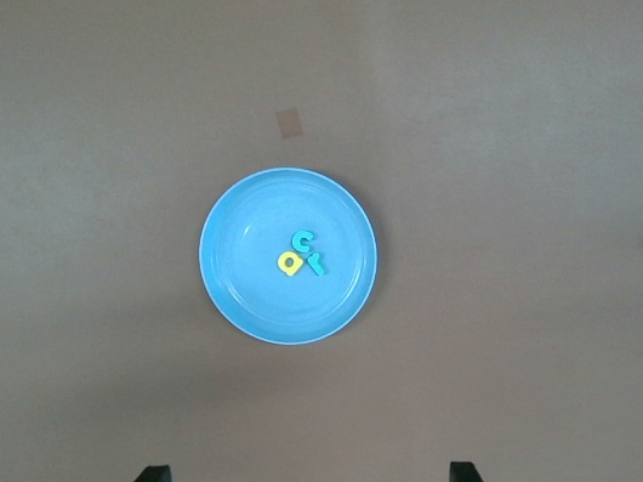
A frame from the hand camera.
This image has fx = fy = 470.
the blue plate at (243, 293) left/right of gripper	left
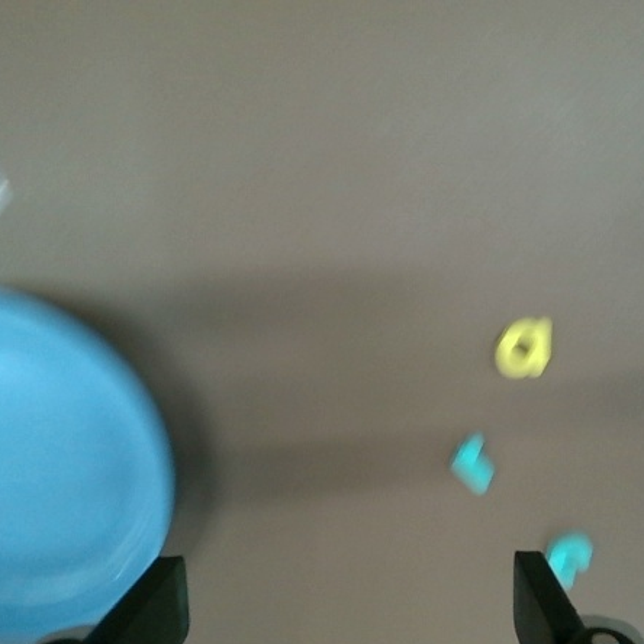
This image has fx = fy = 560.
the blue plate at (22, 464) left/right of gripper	left
